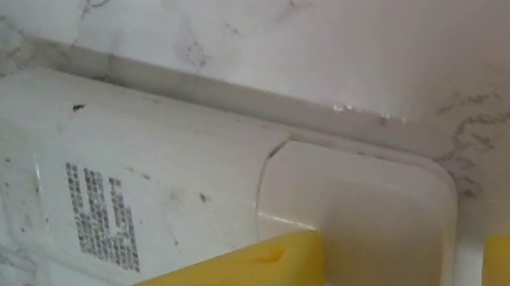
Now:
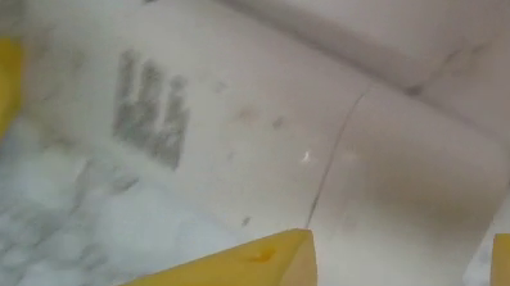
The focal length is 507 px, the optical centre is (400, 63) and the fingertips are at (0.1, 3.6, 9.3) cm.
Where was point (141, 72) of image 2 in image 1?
[85, 180]
